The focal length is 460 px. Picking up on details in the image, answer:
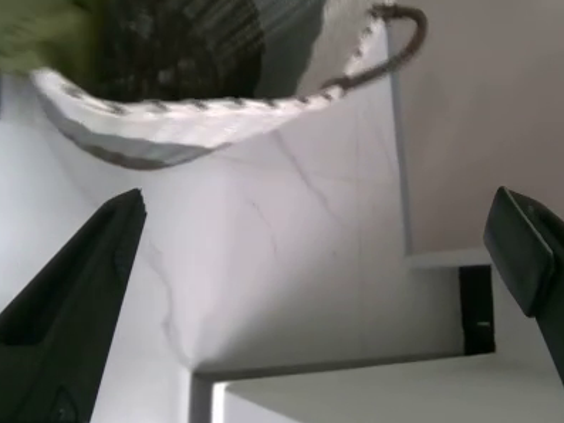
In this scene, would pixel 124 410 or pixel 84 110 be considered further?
pixel 124 410

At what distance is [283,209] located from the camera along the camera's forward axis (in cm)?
97.5

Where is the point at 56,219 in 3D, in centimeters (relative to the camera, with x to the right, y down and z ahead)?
(-35.8, 1.2, 72.0)

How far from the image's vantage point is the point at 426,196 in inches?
44.95

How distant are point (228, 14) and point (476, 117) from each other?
1.987 ft

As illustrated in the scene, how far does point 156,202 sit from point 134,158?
0.464ft

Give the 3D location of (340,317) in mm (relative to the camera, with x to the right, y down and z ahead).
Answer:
(128, 236, 1023)

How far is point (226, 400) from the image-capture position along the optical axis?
702 millimetres

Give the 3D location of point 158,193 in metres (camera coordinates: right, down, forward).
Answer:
(-0.223, -0.032, 0.823)

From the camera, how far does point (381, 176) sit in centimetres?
116.6

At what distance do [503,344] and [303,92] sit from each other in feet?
3.05

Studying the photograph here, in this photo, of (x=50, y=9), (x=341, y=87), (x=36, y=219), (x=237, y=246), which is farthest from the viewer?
(x=237, y=246)

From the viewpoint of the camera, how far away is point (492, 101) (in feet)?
3.35

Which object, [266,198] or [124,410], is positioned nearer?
[124,410]

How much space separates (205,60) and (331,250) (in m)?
0.48

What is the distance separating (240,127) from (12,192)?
433 millimetres

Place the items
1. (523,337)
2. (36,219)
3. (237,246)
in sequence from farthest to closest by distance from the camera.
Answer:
(523,337) > (237,246) > (36,219)

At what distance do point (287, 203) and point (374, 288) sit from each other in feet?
1.02

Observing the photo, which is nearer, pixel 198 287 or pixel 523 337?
pixel 198 287

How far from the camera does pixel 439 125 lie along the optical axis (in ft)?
3.68

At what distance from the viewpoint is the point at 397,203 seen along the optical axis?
118.2 centimetres

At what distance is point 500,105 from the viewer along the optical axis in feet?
3.30

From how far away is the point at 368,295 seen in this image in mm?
1081
